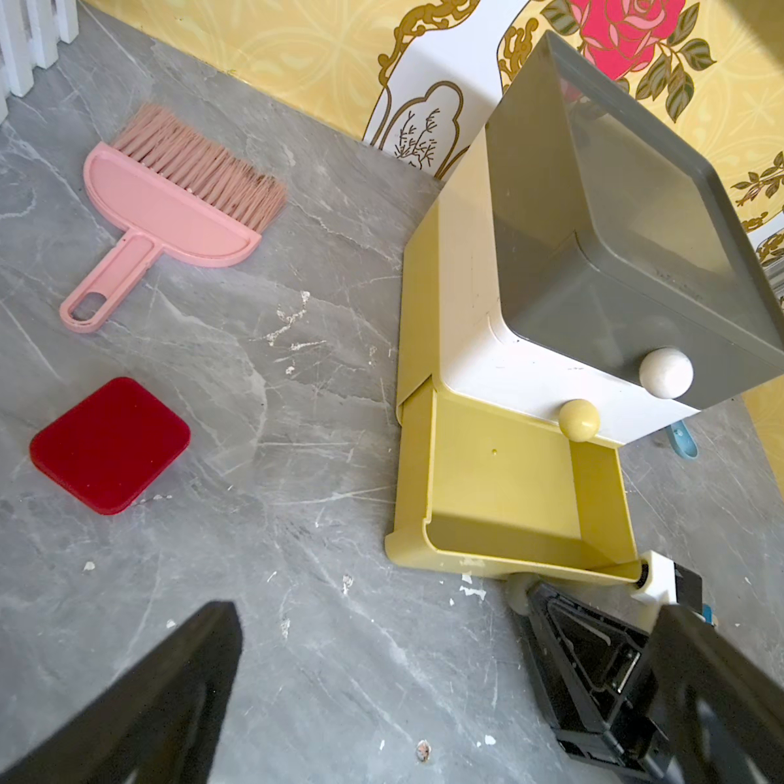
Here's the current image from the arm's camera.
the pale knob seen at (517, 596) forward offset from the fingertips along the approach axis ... 0.156 m
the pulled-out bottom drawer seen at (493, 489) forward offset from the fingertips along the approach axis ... 0.238 m
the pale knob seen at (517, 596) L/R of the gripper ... right
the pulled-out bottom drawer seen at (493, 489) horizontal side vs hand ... right
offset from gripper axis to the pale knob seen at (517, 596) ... 0.058 m to the right, 0.188 m down
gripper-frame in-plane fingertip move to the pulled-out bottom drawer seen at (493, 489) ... 0.048 m to the right, 0.163 m down
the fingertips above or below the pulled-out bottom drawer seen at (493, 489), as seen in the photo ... below
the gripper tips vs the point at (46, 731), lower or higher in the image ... higher
